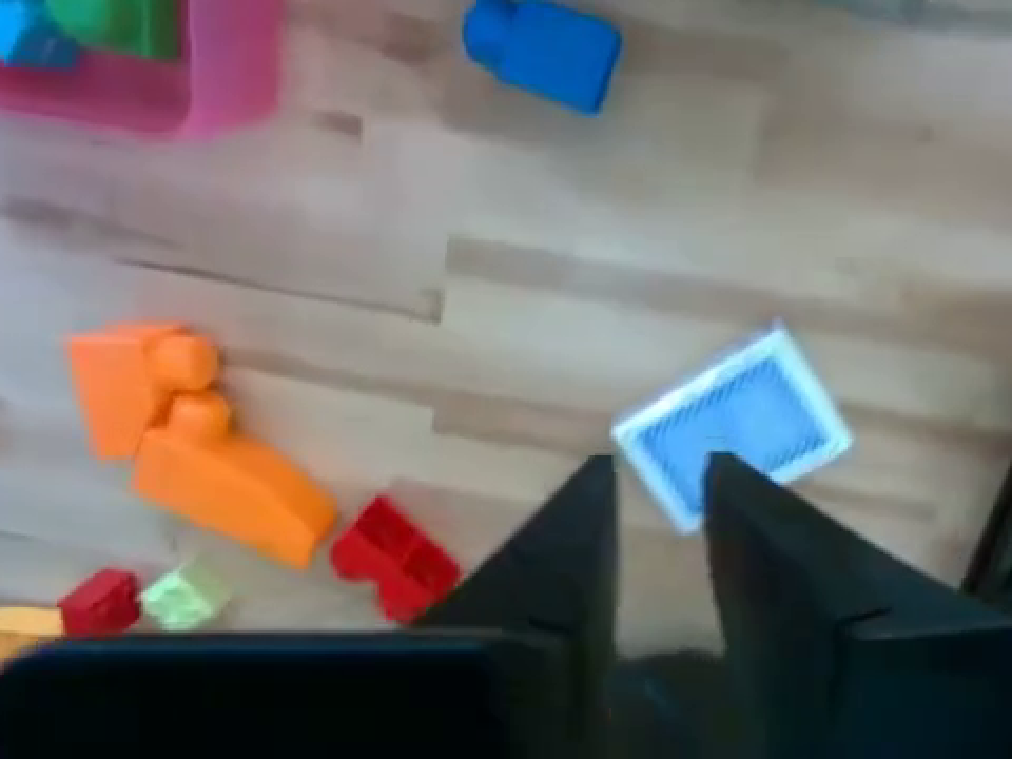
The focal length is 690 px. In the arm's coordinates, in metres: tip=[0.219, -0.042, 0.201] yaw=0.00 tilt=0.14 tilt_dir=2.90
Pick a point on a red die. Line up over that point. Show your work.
Red die: at (102, 610)
Going straight down, the gripper lands at: (699, 270)
Offset right in the picture ≈ -0.316 m
Offset up in the picture ≈ -0.189 m
Picture right, in the arm's axes = (cos(yaw), sin(yaw)) = (cos(0.00), sin(0.00)) = (1.000, 0.000)
Picture up, in the arm's axes = (-sin(yaw), cos(yaw)) = (0.000, 1.000)
Move = offset right · picture right + offset up · picture up = -0.316 · (1.000, 0.000) + (-0.189) · (0.000, 1.000) = (-0.316, -0.189) m
New position = tip + move = (0.219, -0.042) + (-0.316, -0.189) = (-0.097, -0.231) m
Distance to move = √((-0.316)² + (-0.189)²) = 0.368 m
Lined up already (within 0.02 m)? 0.368 ≥ 0.02, so no
